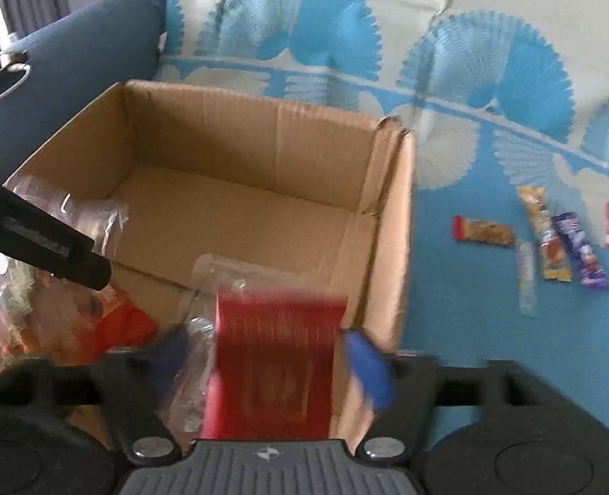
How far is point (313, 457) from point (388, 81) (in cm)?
51.5

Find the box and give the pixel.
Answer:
(383,225)

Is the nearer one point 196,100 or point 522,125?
point 196,100

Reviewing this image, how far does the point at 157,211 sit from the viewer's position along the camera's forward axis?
354mm

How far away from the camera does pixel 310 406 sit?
12.7 cm

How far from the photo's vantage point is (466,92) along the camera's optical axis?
0.48m

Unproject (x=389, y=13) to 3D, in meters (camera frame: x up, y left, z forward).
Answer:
(0.315, -0.121, 0.456)

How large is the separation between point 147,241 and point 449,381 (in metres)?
0.30

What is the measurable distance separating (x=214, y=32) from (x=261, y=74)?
104 mm

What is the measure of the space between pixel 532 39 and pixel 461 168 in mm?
228

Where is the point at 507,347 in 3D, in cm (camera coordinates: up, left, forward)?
(-8.9, -18.4, 31.1)

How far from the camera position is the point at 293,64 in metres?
0.50

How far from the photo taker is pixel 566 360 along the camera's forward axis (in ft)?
0.98

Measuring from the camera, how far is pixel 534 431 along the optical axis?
2.22 inches

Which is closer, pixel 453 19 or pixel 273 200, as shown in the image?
pixel 273 200

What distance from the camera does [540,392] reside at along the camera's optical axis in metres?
0.07

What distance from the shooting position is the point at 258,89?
0.50m

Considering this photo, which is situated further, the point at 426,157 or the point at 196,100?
the point at 426,157
